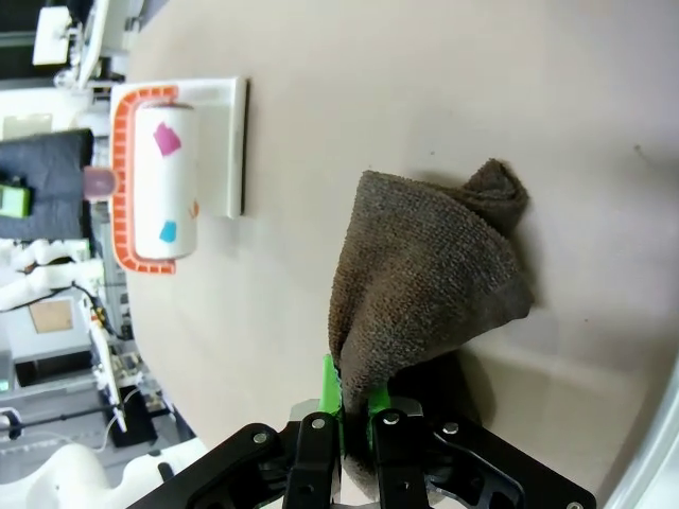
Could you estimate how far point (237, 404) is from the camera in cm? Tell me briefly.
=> The scene depth at point (237, 404) is 35.0 centimetres.
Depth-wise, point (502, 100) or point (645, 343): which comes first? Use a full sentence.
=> Of point (502, 100) and point (645, 343), the lower depth value goes to point (645, 343).
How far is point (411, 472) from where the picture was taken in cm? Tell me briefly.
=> The scene depth at point (411, 472) is 7.8 centimetres.
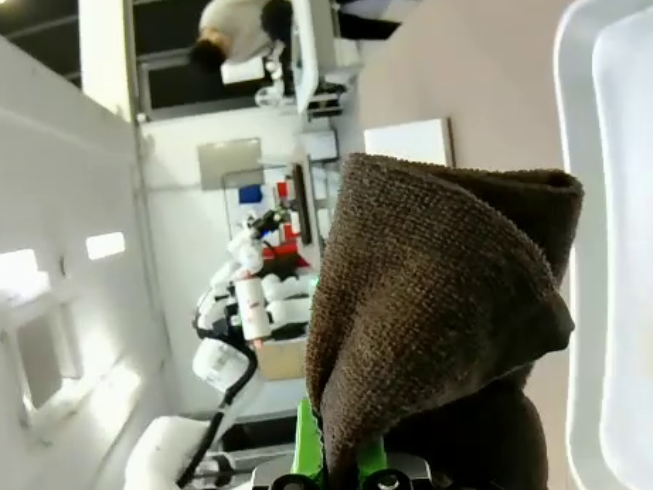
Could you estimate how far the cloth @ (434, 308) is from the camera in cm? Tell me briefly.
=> The scene depth at the cloth @ (434, 308) is 11.4 centimetres.
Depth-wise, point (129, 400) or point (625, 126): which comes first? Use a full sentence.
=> Of point (129, 400) and point (625, 126), the lower depth value goes to point (625, 126).
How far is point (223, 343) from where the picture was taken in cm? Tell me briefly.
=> The scene depth at point (223, 343) is 110.5 centimetres.
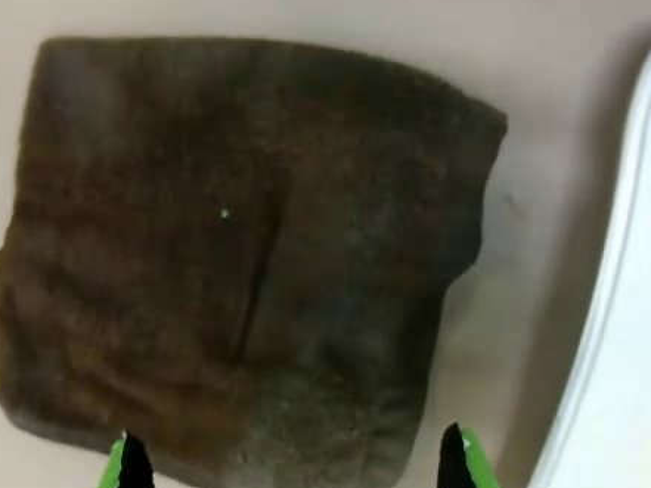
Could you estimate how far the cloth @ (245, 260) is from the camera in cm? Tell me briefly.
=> The scene depth at the cloth @ (245, 260) is 16.8 centimetres.
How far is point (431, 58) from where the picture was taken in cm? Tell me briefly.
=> The scene depth at point (431, 58) is 16.8 centimetres.
